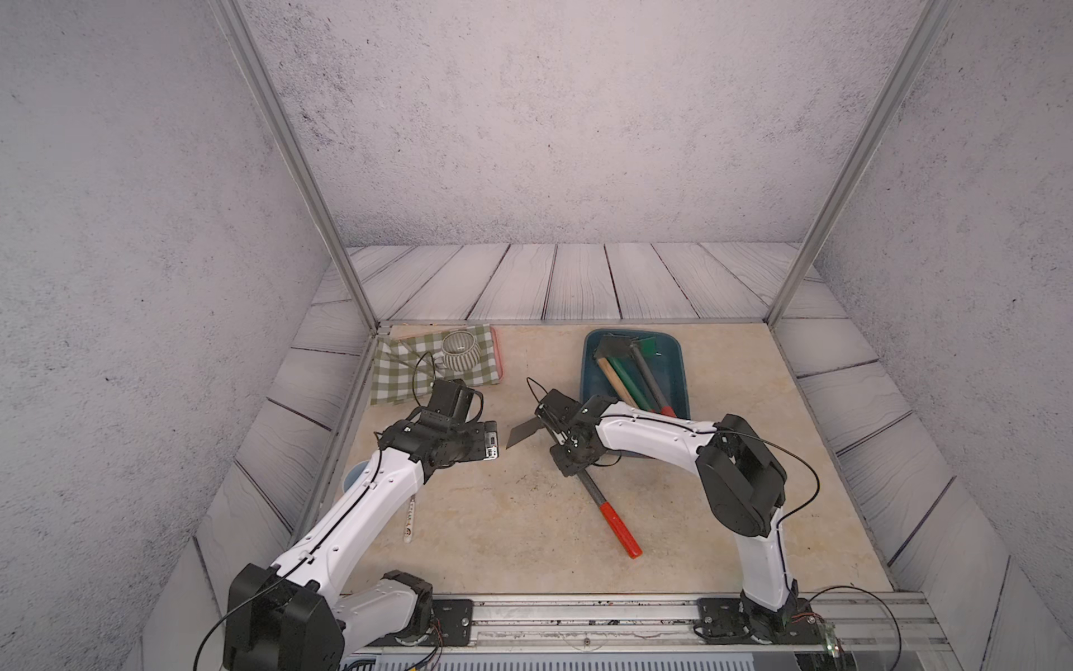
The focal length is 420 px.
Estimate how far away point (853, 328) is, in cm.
94.4
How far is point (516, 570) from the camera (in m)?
0.812
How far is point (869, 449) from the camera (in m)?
0.902
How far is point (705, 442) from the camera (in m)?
0.529
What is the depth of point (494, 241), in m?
1.071
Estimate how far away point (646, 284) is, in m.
1.184
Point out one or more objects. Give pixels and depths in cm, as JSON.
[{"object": "striped ceramic cup", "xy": [461, 352], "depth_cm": 106.2}]
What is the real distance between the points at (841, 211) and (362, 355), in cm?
128.5
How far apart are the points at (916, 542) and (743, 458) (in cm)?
53.2
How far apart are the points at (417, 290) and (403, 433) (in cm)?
70.1
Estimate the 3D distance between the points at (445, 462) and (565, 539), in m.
0.371
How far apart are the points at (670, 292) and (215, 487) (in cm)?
110.1
